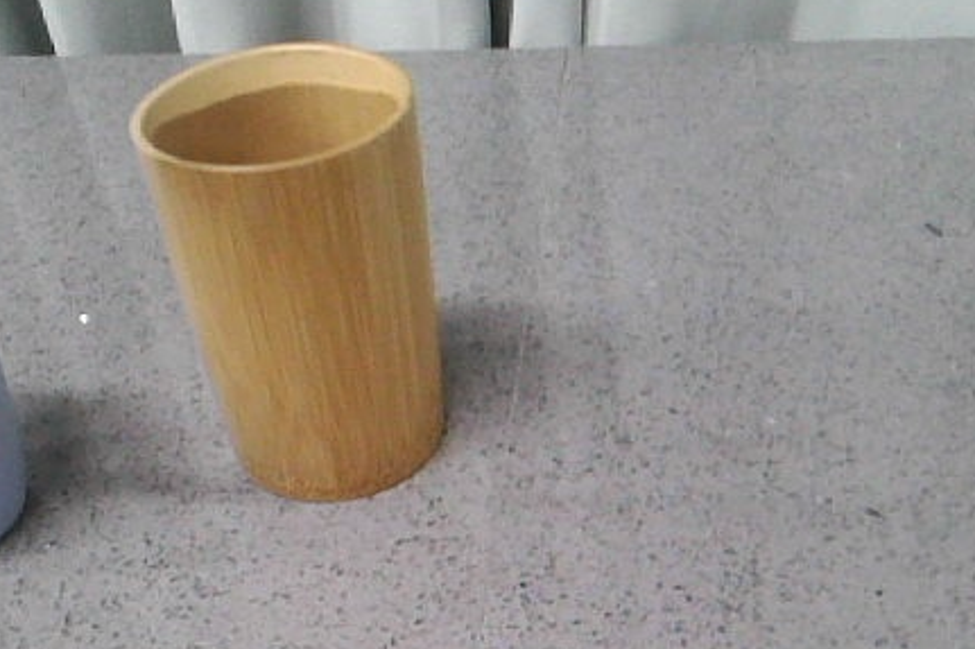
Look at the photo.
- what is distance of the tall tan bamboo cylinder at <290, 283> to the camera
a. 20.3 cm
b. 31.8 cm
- b
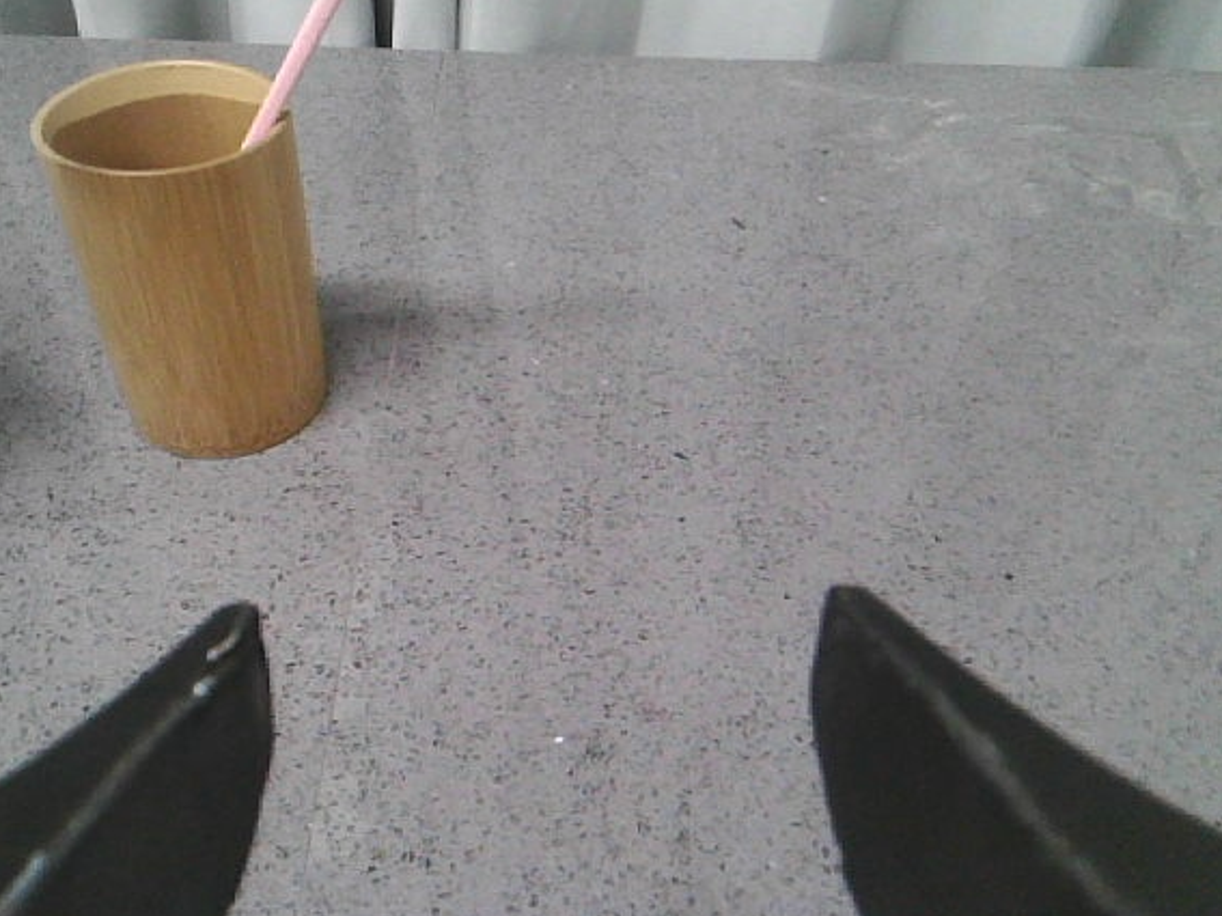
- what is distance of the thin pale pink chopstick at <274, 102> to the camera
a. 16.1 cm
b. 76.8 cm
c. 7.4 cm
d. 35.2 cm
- d
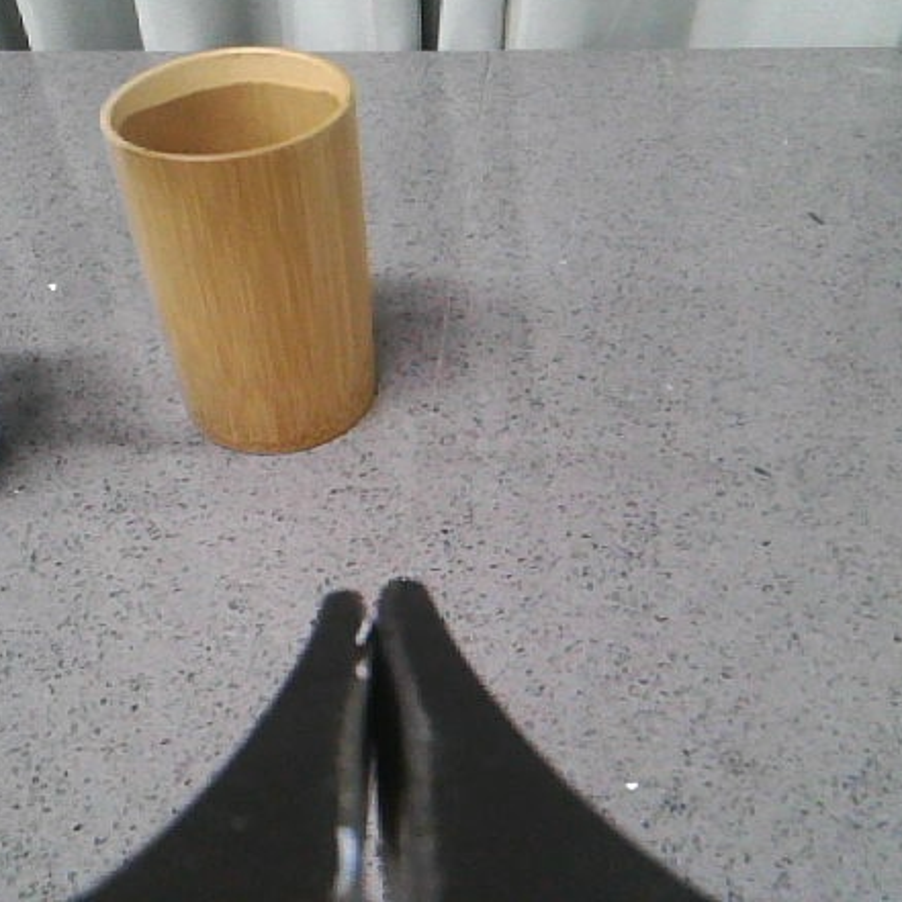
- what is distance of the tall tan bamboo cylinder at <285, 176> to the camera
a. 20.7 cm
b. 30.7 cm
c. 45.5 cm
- b
